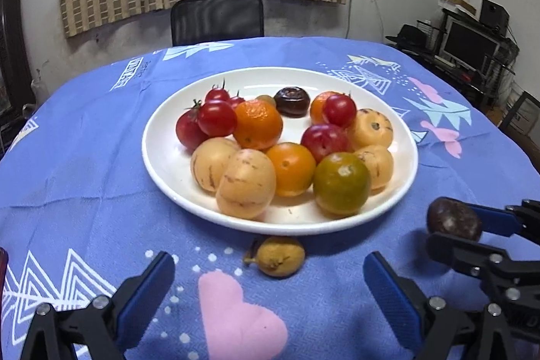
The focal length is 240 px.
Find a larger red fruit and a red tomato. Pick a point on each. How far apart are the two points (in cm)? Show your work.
Larger red fruit: pixel (322, 140), depth: about 16.9 cm
Red tomato: pixel (216, 115), depth: about 16.6 cm
Difference across the image: about 8.1 cm
Depth difference = 16.9 - 16.6 = 0.3 cm
Straight-line distance = sqrt(difference across the image^2 + depth difference^2) = sqrt(8.1^2 + 0.3^2) = 8.1 cm
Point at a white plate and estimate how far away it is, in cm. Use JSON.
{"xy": [297, 216], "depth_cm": 16.0}
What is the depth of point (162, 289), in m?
0.094
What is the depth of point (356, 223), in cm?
12.6
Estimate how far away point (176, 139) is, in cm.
21.5
